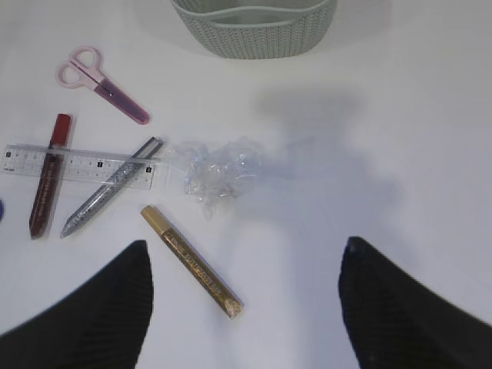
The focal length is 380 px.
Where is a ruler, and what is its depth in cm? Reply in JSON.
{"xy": [21, 159], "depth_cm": 38.4}
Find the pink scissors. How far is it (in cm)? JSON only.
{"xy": [91, 77], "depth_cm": 41.1}
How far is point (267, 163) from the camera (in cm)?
36.8
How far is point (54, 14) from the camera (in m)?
0.442
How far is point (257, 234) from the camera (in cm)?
35.2
